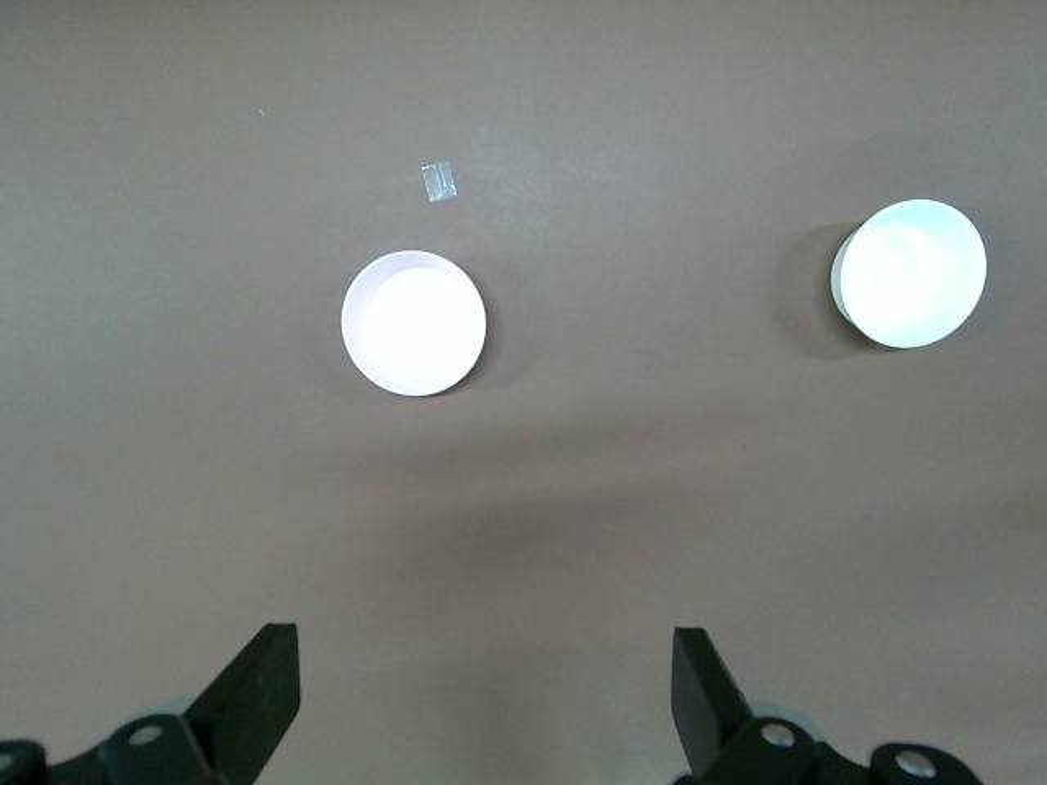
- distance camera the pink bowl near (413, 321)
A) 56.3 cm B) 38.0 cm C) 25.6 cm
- A
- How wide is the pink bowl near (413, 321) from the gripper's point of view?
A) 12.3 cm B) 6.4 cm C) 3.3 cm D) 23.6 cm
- A
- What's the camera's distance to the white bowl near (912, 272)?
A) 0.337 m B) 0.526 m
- B
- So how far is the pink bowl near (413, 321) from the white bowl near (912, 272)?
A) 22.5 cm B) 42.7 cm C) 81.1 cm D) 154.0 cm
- B
